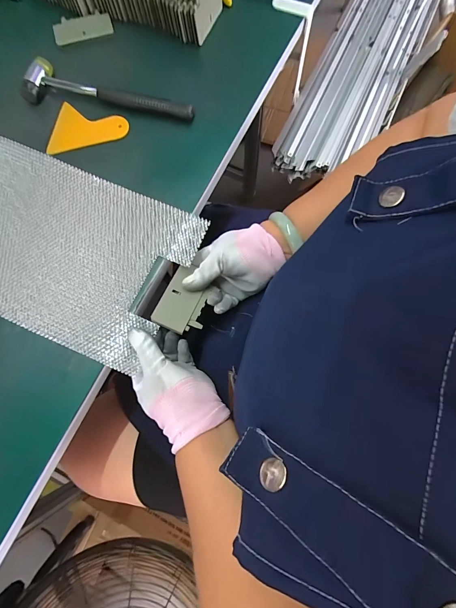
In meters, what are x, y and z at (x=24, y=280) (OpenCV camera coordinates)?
(-0.238, -0.028, 0.357)

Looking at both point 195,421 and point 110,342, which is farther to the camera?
point 110,342

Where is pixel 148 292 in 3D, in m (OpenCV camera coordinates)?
(-0.093, -0.014, 0.358)

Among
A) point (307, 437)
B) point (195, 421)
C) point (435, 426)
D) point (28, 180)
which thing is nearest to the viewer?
point (435, 426)

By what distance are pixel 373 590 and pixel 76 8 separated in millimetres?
701

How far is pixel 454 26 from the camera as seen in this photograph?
0.741 meters

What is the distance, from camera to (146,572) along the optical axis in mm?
615

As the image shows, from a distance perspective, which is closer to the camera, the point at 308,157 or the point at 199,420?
the point at 199,420

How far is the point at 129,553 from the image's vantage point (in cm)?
64.5

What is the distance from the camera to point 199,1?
0.408m

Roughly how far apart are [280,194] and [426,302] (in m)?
1.190

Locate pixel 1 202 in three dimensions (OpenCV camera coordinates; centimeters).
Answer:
(-28.2, -12.6, 38.0)

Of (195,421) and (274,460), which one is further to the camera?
(195,421)

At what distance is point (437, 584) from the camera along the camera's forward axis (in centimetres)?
10.2

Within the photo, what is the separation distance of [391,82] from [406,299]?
28.12 inches

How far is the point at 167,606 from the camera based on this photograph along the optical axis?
0.579 metres

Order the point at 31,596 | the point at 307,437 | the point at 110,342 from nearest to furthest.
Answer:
the point at 307,437
the point at 110,342
the point at 31,596

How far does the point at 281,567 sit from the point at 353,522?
0.149 ft

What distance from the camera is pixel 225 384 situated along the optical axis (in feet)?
1.112

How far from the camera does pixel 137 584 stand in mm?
595

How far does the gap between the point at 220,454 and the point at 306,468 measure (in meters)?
0.148

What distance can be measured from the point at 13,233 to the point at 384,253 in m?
0.409

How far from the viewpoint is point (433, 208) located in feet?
0.543
